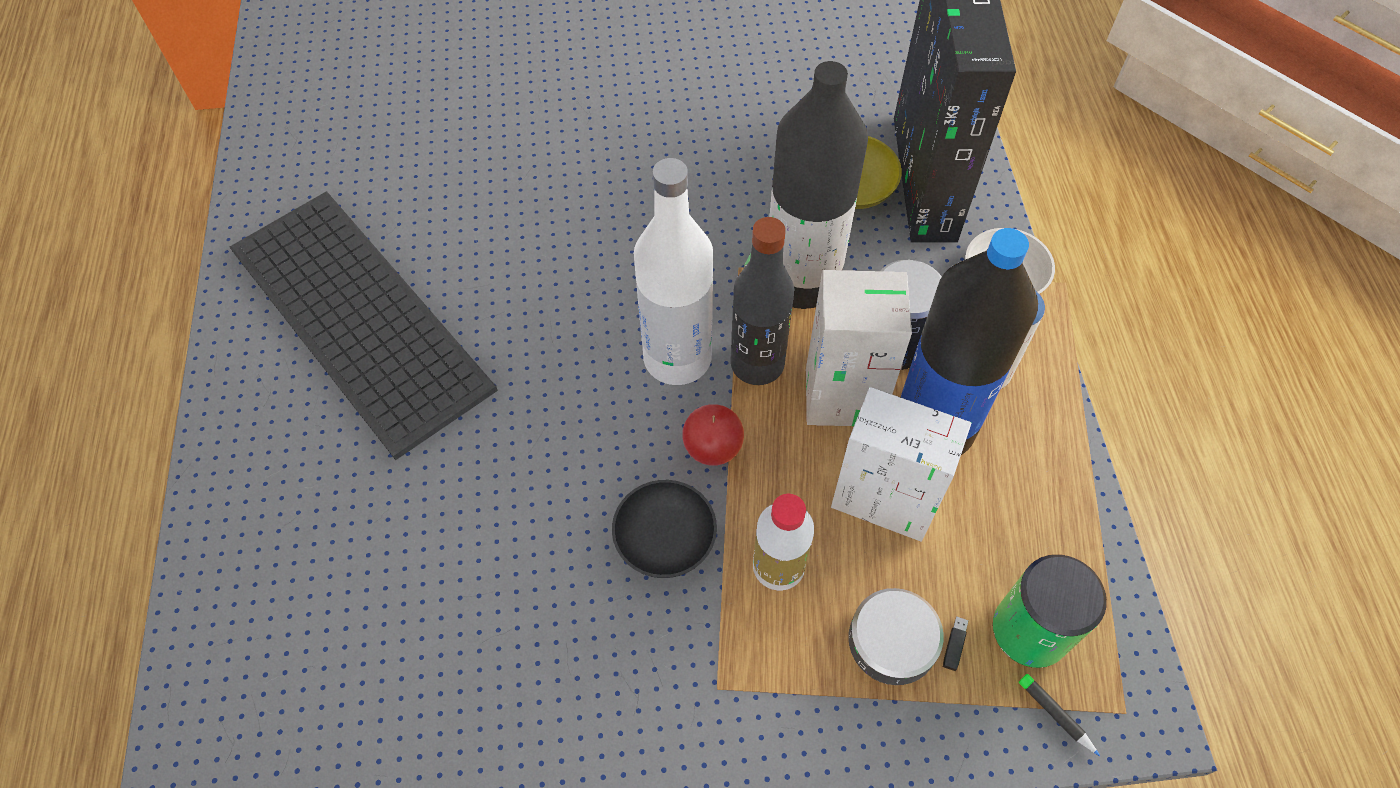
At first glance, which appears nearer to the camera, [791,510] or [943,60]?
[791,510]

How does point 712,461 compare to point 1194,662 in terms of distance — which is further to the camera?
point 1194,662

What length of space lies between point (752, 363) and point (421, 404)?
1.162 feet

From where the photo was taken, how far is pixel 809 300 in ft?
3.853

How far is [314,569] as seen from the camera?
1038 mm

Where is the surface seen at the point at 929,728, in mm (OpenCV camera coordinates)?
(211, 307, 960)

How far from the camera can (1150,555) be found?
1.957 m

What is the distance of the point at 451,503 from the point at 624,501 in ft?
0.598

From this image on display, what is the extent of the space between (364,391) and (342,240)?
0.687ft

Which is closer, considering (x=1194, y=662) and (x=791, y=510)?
(x=791, y=510)

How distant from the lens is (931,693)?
38.35 inches

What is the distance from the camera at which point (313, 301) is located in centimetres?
117.7

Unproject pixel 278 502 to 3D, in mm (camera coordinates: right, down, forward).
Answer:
(-433, 112, 1074)

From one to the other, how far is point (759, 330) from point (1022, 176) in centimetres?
159.6

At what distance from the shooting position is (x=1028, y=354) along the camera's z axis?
115.8 centimetres

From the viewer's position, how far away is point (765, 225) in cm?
95.6

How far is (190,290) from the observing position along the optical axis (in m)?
2.262
